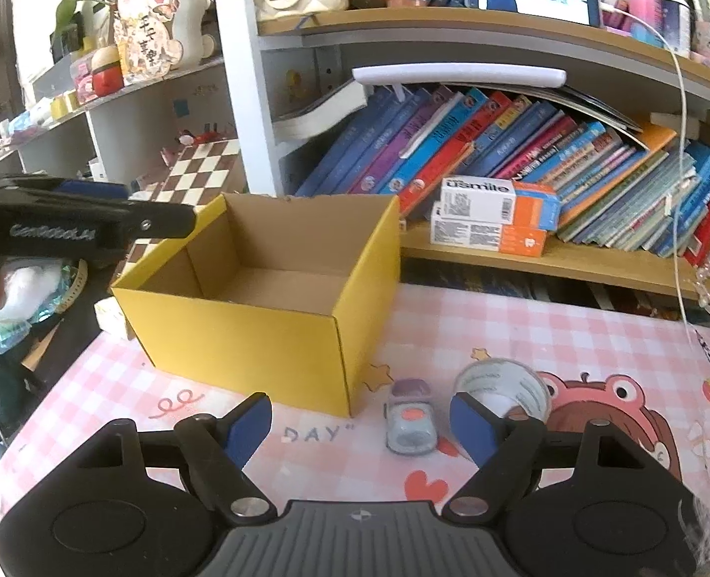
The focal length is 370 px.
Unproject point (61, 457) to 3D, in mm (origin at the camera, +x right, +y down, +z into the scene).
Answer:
(-318, 175, 275)

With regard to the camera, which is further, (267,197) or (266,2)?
(267,197)

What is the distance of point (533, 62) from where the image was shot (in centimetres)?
46.0

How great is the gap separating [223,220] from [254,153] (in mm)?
104

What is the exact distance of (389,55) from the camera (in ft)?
1.817

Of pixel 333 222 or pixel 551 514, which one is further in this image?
pixel 333 222

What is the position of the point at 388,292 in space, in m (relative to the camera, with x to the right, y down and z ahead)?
(0.036, 0.005, 0.409)

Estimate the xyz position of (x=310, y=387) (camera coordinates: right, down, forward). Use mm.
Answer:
(-37, 81, 299)

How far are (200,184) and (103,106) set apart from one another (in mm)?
355

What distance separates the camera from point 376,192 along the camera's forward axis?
504mm

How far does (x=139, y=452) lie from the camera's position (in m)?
0.066

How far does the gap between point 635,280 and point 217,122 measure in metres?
0.775

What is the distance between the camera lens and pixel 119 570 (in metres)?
0.033

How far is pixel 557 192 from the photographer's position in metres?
0.424

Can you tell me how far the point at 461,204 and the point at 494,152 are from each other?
9.1 cm

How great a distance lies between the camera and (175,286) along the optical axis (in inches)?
15.71

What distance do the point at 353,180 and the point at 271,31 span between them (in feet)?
0.776

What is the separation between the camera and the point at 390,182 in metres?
0.492

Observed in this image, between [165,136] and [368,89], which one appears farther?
[165,136]

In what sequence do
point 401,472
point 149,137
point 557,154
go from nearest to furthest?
1. point 401,472
2. point 557,154
3. point 149,137

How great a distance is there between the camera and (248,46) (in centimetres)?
34.1

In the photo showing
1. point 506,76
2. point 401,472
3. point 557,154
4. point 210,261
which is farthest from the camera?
point 210,261

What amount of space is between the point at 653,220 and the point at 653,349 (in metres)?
0.189
